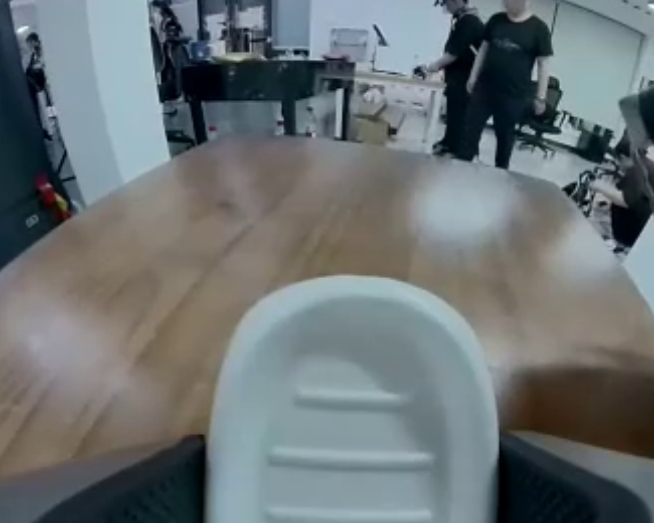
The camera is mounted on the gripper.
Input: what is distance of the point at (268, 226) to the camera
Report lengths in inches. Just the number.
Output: 10.8
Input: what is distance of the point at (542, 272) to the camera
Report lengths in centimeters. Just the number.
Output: 23.2
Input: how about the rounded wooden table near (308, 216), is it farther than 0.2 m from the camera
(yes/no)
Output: yes
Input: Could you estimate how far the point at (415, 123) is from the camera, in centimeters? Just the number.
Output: 414.8
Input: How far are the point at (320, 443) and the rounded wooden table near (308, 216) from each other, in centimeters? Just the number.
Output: 23.8
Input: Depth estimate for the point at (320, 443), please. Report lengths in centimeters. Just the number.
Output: 7.0
